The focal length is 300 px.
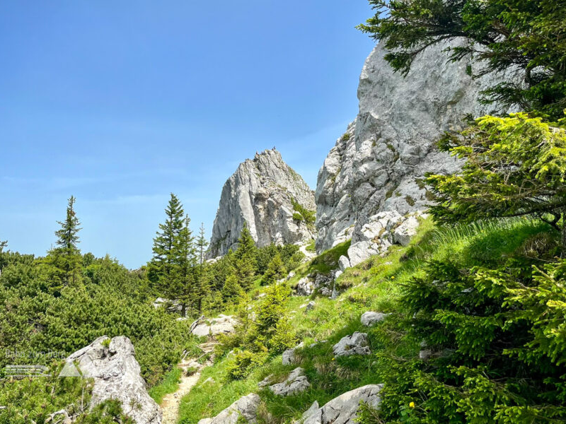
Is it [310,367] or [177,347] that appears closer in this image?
[310,367]

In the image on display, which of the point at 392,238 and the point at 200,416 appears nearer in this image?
the point at 200,416

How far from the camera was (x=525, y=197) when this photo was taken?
4.20 m

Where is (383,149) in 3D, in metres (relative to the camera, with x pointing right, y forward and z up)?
(13.66, 40.93, 8.49)

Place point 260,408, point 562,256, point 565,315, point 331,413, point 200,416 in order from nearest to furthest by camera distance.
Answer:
1. point 565,315
2. point 562,256
3. point 331,413
4. point 260,408
5. point 200,416

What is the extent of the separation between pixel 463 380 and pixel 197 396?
40.1ft

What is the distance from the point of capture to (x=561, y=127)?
389 centimetres

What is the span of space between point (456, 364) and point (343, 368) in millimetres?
4134

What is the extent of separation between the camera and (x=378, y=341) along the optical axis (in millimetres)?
8278

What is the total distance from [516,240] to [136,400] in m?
13.6

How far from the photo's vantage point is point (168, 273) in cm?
3400

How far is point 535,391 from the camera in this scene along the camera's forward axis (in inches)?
145

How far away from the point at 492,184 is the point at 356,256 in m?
16.3

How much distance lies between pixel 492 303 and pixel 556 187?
177 centimetres

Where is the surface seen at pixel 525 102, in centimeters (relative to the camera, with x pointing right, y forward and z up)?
(521, 655, 237)

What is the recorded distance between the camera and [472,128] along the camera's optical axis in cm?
477

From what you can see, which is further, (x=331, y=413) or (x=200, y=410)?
(x=200, y=410)

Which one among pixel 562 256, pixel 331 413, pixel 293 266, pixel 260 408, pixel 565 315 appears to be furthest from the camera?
pixel 293 266

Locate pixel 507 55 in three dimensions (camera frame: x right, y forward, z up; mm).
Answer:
(4592, 6217, 3205)

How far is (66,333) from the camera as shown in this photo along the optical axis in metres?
14.1

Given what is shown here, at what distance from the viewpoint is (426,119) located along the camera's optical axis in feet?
124

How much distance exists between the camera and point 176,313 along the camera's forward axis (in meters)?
28.5

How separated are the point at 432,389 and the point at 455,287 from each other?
1.42 metres
